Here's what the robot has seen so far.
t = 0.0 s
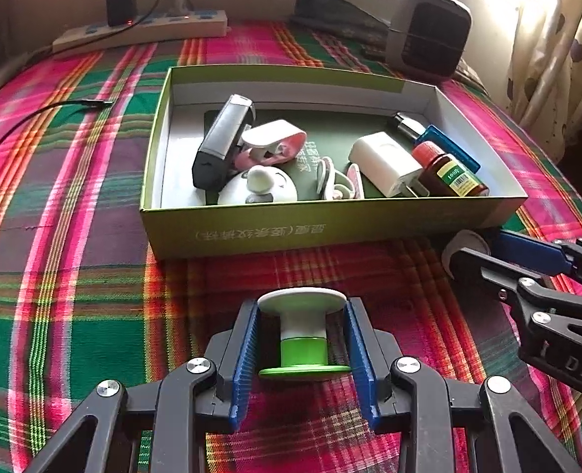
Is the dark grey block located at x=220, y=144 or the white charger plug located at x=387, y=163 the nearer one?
the dark grey block

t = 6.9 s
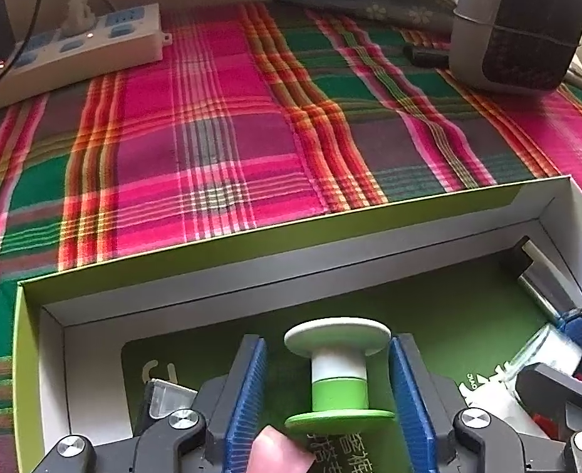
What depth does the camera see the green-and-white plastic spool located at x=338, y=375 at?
10.4 cm

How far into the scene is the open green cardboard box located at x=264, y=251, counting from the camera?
13.1 cm

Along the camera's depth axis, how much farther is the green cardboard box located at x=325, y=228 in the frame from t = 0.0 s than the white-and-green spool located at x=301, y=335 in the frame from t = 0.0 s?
3.8 cm

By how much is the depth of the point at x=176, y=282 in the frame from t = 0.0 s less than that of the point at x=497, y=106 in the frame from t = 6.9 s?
12.1 cm

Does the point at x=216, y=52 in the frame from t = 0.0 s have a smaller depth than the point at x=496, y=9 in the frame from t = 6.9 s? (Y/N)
N

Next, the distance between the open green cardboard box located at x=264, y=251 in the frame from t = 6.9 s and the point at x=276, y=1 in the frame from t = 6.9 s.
32.3 cm

